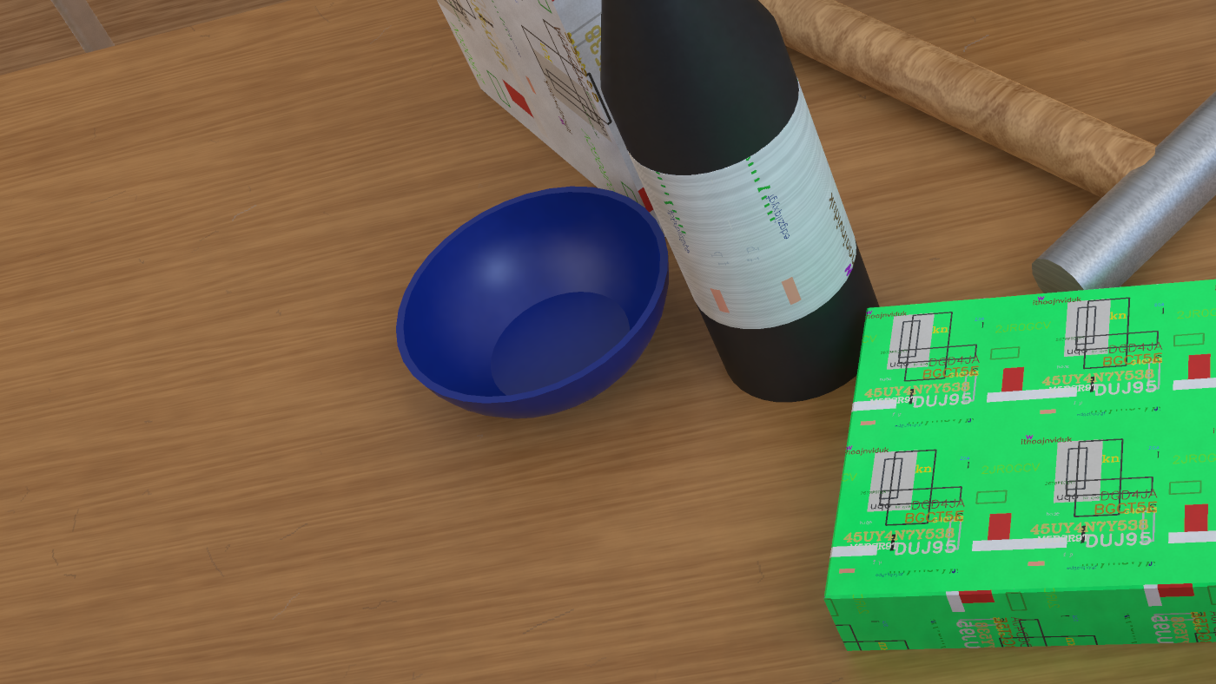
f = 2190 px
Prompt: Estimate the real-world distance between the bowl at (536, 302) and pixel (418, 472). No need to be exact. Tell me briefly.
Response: Just about 84 mm.

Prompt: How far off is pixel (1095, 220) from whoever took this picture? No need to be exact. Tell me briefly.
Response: I'd estimate 748 mm.

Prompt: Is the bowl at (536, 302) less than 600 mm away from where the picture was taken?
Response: No

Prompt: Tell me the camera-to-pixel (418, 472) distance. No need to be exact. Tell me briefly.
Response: 812 mm.

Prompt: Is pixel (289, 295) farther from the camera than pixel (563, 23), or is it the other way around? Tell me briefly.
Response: I'd go with pixel (289, 295).

